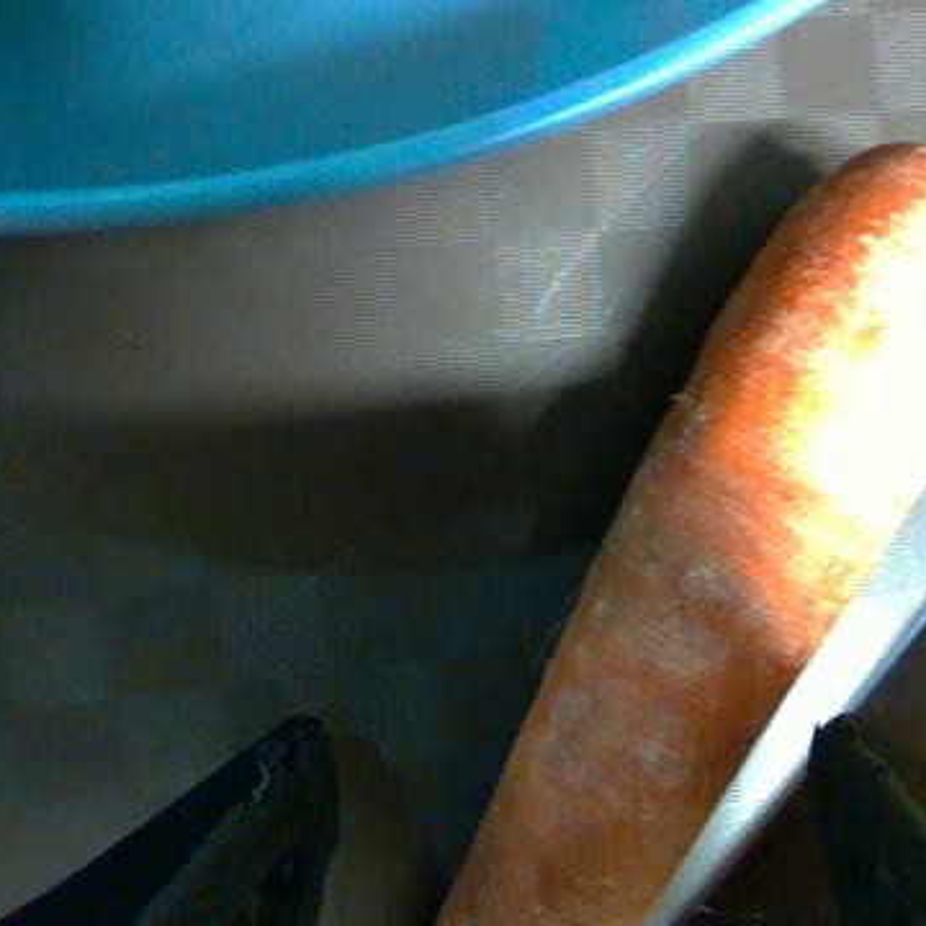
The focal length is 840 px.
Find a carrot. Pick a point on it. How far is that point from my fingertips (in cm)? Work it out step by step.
Where the fingertips would meet: pixel (559, 760), depth ~ 9.5 cm
Carrot: pixel (855, 345), depth ~ 8.0 cm
Ahead = object depth - fingertip depth = 8.0 - 9.5 = -1.5 cm
Right of the fingertips ~ 2.8 cm
Down from the fingertips ~ -4.5 cm
Straight-line distance = sqrt(ahead**2 + right**2 + down**2) = sqrt((-1.5)**2 + 2.8**2 + (-4.5)**2) = 5.5 cm
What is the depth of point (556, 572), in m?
0.10
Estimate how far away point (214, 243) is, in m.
0.10
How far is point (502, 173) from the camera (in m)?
0.10
